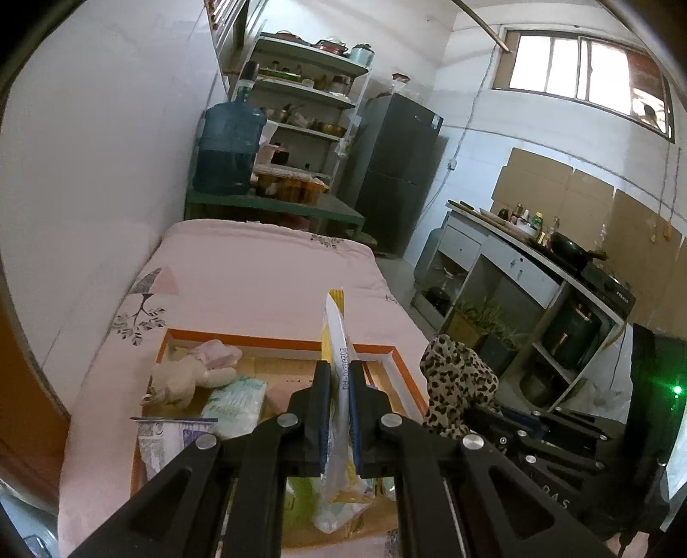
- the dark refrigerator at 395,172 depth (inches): 82
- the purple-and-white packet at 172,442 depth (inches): 6
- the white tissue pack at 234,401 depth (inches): 8
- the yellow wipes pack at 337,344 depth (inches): 5
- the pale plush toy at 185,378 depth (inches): 8
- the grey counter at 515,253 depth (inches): 42
